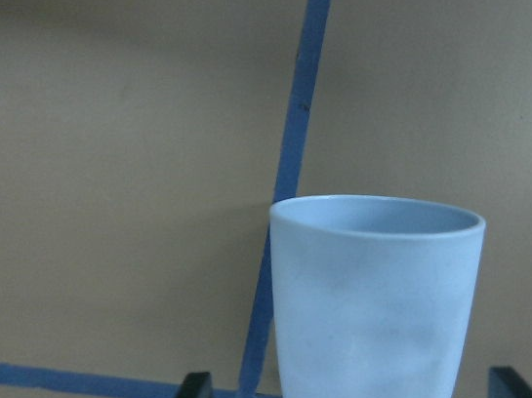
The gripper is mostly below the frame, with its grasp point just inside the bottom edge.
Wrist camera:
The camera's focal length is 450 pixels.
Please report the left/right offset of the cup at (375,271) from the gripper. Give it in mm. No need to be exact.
It comes to 8 millimetres right.
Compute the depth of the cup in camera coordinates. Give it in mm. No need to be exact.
149 millimetres from the camera.
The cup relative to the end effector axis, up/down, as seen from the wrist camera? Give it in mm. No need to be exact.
It's 41 millimetres up.
